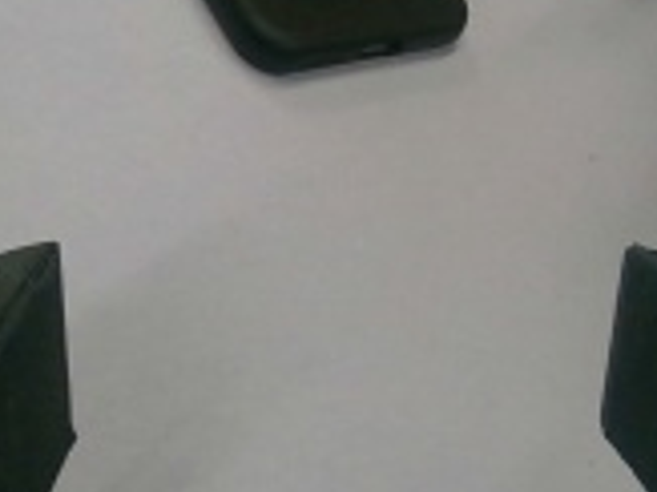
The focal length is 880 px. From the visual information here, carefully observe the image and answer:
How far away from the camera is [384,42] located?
24.1cm

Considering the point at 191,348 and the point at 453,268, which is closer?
the point at 191,348

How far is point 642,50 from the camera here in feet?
1.003

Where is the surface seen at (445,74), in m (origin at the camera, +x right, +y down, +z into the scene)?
(0.032, -0.048, 0.255)

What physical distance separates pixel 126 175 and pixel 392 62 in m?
0.092

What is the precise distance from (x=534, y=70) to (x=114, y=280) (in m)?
0.156

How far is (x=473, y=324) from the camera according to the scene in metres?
0.210

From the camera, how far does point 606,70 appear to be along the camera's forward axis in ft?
0.952

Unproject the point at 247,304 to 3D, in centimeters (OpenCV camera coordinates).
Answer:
(-1.8, 1.3, 18.6)

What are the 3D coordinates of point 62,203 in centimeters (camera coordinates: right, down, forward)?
(-5.6, -0.9, 18.0)

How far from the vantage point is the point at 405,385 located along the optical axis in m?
0.193

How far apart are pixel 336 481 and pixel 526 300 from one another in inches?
2.96

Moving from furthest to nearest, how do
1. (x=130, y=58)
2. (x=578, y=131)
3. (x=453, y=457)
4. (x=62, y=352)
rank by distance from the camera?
(x=578, y=131) → (x=130, y=58) → (x=453, y=457) → (x=62, y=352)

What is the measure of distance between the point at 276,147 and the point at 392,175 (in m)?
0.032

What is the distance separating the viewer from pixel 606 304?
0.764 feet

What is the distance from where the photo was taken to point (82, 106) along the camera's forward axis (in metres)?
0.196

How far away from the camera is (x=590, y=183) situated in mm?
257

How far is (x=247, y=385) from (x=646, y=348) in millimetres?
93

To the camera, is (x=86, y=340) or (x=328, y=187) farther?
(x=328, y=187)

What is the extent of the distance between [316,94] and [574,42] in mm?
105

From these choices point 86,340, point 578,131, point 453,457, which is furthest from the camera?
point 578,131

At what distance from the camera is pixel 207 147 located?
8.08 inches
